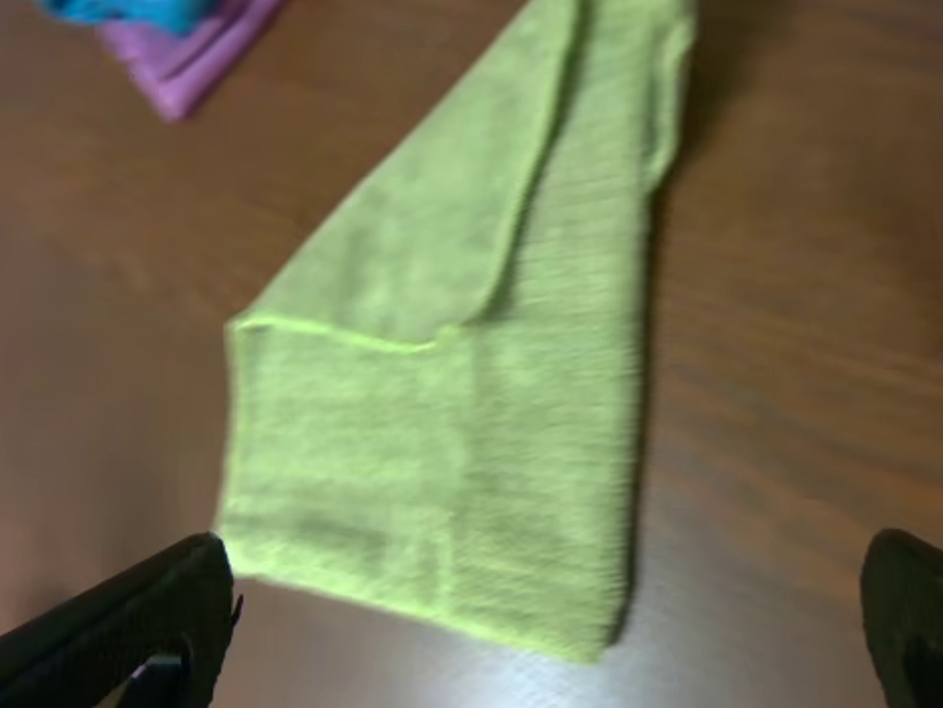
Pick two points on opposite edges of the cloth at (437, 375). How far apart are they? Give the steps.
Actual size ≈ 24.5 cm
Edge pixels: (410, 615), (473, 69)
Size in pixels = √((473 - 410)² + (615 - 69)²) = 550 px
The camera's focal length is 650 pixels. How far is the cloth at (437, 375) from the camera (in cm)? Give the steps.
Depth = focal length · actual size / size in pixels = 650 · 24.5 / 550 = 29.0 cm
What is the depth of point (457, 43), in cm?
31.9
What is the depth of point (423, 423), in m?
0.290
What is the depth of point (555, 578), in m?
0.252
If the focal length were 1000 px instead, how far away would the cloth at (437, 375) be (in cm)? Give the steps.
Depth = focal length · actual size / size in pixels = 1000 · 24.5 / 550 = 44.5 cm
